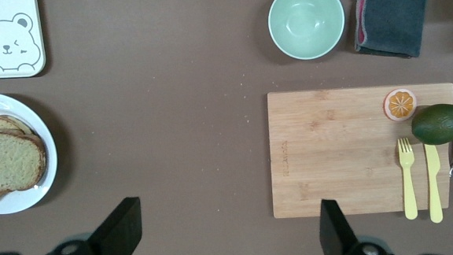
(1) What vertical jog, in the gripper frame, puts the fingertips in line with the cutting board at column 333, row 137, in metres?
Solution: Shift 0.058 metres down.
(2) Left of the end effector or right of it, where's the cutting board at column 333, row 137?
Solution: Easy: right.
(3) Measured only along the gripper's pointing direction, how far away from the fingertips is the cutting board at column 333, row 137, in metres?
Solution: Close to 0.374 metres.
